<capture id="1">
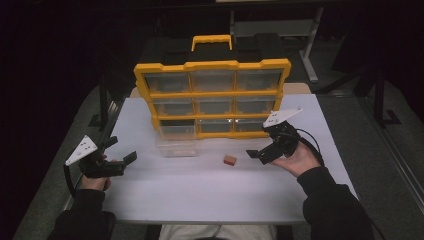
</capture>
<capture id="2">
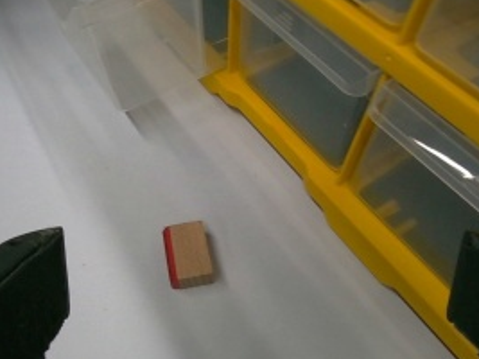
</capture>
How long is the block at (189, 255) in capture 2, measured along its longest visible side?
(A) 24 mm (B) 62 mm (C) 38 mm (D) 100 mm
C
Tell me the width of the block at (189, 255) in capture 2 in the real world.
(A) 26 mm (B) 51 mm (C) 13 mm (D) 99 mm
A
